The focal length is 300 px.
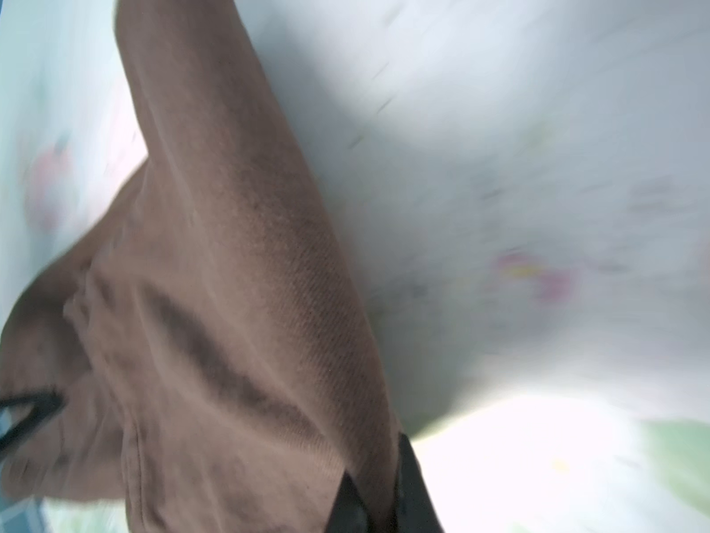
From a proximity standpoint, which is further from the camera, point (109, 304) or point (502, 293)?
point (109, 304)

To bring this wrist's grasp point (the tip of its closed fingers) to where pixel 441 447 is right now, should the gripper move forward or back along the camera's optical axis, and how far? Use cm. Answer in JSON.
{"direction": "forward", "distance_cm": 4.2}

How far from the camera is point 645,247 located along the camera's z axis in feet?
0.295

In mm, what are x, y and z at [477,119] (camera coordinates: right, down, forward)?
(48, -53, 113)

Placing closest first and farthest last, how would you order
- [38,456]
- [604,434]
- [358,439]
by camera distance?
[358,439], [604,434], [38,456]

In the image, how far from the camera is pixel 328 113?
14.9 cm

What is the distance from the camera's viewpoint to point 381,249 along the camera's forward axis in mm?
142

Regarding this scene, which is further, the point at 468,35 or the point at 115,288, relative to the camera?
the point at 115,288

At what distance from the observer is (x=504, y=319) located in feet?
0.376

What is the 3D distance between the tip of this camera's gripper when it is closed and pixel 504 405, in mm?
61

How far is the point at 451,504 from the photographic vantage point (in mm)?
134

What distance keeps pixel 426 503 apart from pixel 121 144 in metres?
0.313

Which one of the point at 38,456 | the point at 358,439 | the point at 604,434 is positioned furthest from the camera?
the point at 38,456

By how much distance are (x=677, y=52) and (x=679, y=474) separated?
4.90 inches

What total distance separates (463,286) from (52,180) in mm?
435

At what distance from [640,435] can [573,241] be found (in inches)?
2.60

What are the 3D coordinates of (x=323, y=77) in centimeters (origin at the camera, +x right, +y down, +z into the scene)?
(-1.5, -8.5, 14.9)

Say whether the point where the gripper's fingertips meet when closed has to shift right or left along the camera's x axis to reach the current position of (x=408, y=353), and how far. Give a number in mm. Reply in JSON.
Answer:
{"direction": "right", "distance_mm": 20}

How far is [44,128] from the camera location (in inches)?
13.29

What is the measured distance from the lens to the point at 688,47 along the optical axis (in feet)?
0.267

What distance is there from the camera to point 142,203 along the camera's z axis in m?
0.226

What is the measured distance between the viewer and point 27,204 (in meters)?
0.392

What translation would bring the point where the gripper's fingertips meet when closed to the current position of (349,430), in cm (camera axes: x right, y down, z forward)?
(-0.7, -1.3, -1.4)

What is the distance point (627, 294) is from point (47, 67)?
482 millimetres

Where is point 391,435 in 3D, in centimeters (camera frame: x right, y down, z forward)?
(1.0, 4.3, 8.0)

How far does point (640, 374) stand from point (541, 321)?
0.109ft

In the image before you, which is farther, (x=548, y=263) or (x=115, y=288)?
(x=115, y=288)
